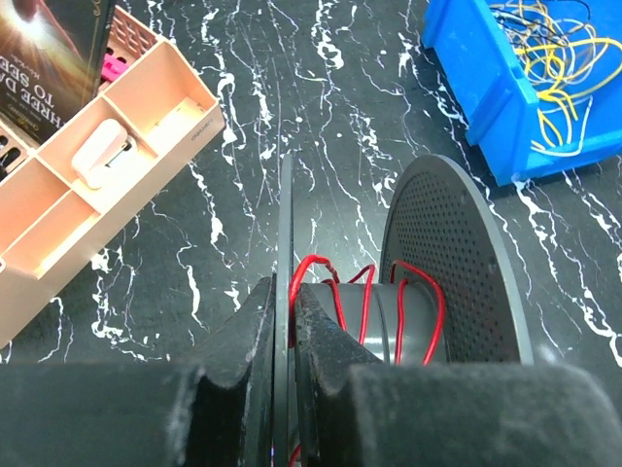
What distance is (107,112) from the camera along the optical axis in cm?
39.2

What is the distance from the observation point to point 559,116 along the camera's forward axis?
47.2cm

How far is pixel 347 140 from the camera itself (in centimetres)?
46.6

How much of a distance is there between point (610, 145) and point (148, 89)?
0.453 m

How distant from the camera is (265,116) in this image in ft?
1.560

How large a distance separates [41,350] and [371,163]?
1.254 ft

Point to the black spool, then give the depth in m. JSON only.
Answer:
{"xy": [456, 263], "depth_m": 0.150}

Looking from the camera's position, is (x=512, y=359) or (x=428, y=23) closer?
(x=512, y=359)

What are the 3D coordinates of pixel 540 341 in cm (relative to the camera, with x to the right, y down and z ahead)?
(21.5, 10.1, 40.1)

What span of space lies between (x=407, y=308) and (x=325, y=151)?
319 millimetres

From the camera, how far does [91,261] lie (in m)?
0.419

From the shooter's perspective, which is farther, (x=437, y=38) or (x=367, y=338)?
(x=437, y=38)

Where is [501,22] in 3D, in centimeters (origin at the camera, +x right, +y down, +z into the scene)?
(21.5, -23.7, 48.2)

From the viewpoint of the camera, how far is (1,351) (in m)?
0.389

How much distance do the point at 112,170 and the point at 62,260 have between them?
0.099 metres

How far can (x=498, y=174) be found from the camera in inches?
16.94

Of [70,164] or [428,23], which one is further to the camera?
[428,23]

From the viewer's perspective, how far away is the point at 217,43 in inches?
20.02
